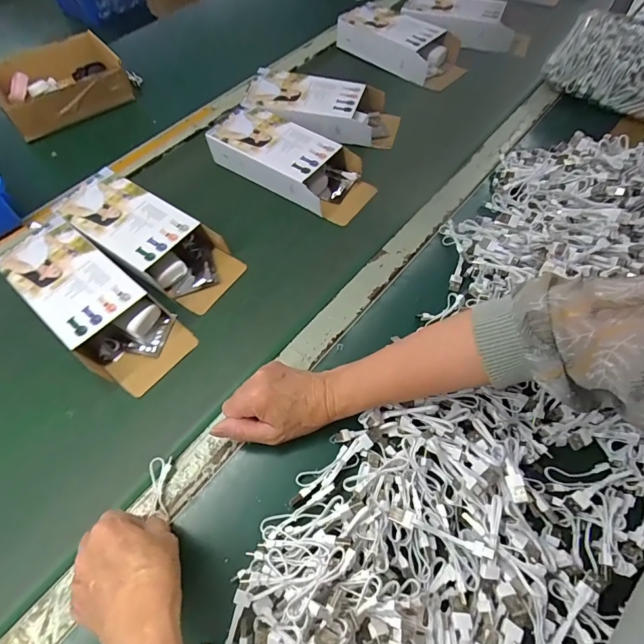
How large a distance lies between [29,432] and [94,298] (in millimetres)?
179

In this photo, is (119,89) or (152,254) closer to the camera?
(152,254)

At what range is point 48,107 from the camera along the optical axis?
26.32 inches

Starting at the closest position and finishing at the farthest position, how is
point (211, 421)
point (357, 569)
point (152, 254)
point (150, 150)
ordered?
point (357, 569)
point (211, 421)
point (152, 254)
point (150, 150)

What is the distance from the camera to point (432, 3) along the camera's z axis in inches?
31.22

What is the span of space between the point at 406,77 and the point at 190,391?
675 mm

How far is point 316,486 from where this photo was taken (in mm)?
377

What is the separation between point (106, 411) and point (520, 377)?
0.47 meters

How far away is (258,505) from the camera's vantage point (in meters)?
0.38

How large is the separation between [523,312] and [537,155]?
1.351 feet

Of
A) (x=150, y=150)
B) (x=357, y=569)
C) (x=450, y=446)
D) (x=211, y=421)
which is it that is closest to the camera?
(x=357, y=569)

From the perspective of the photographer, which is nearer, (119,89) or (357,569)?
(357,569)

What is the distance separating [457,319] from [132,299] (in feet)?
1.14

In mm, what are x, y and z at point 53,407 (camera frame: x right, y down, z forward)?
(-326, 104, 479)

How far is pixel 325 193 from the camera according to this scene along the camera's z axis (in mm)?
600

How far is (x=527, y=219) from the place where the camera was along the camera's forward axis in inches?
18.54

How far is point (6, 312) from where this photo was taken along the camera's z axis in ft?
1.60

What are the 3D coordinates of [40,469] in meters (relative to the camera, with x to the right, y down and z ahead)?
(-0.326, 0.171, 0.457)

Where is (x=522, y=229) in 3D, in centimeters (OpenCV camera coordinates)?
(23.9, -11.0, 47.9)

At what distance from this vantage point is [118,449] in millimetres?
494

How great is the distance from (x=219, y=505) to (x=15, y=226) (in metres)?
0.48

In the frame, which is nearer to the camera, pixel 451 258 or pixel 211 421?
pixel 211 421

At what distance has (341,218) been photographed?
562 millimetres
